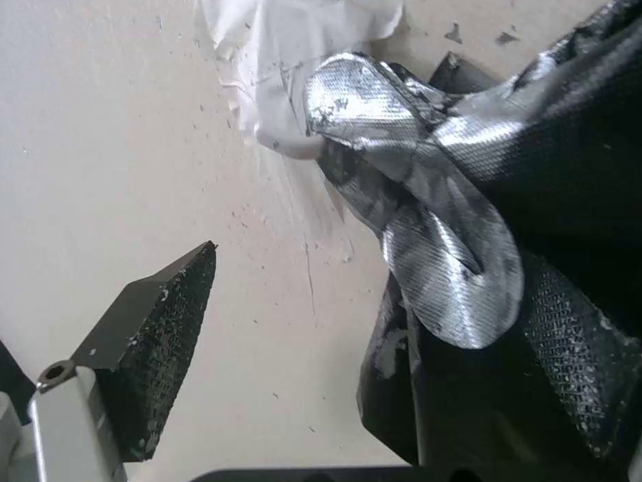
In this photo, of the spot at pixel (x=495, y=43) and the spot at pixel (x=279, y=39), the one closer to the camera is the spot at pixel (x=495, y=43).
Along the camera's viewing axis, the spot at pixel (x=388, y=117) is eleven centimetres out.
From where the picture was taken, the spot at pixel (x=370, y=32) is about thirteen centimetres away.
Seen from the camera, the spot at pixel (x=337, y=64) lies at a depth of twelve centimetres.
